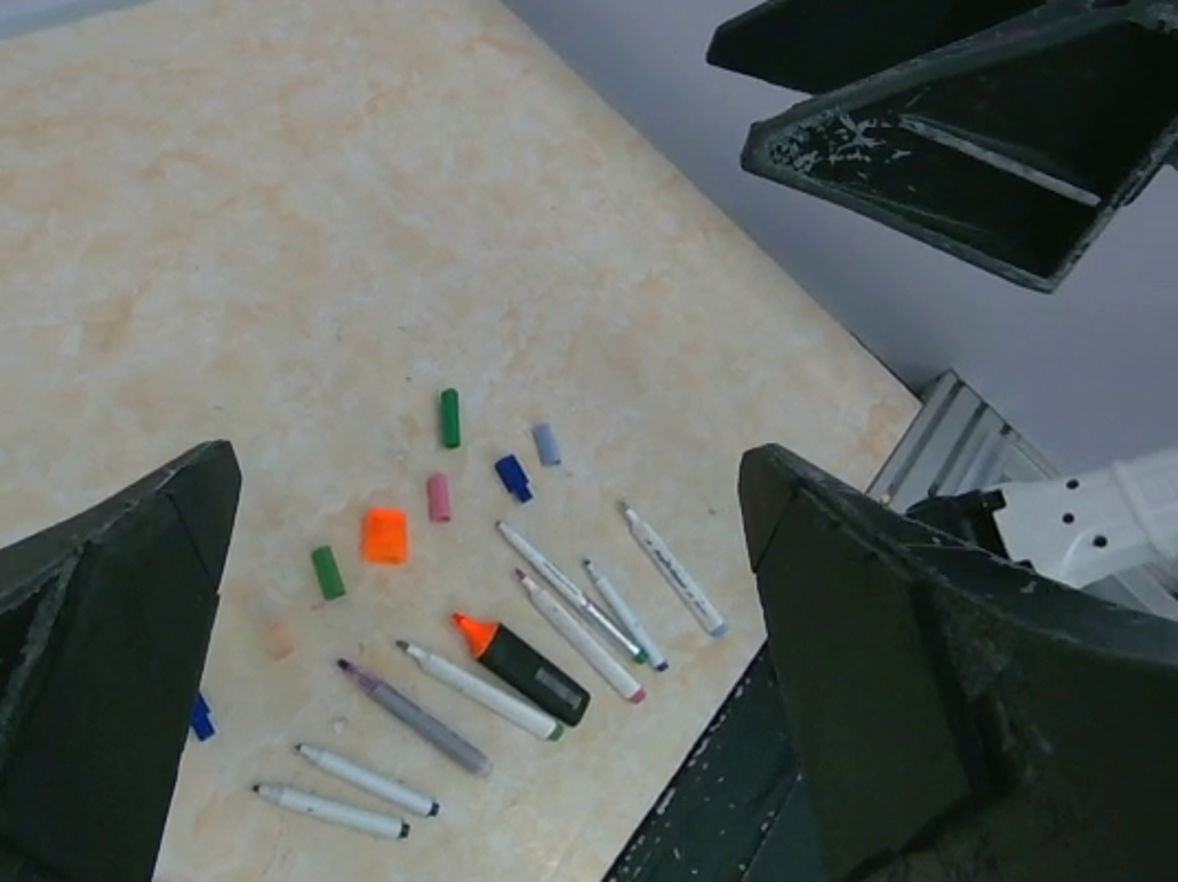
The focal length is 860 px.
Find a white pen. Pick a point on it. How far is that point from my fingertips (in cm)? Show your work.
Where the fingertips would meet: pixel (492, 467), depth ≈ 14.9 cm
White pen: pixel (643, 532), depth ≈ 61.3 cm
Ahead = object depth − fingertip depth = 61.3 − 14.9 = 46.4 cm
Right of the fingertips ≈ 11.1 cm
Down from the fingertips ≈ 10.6 cm
Straight-line distance = √(ahead² + right² + down²) = √(46.4² + 11.1² + 10.6²) = 48.9 cm
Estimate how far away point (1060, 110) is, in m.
0.19
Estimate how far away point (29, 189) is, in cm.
58.1
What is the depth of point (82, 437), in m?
0.51
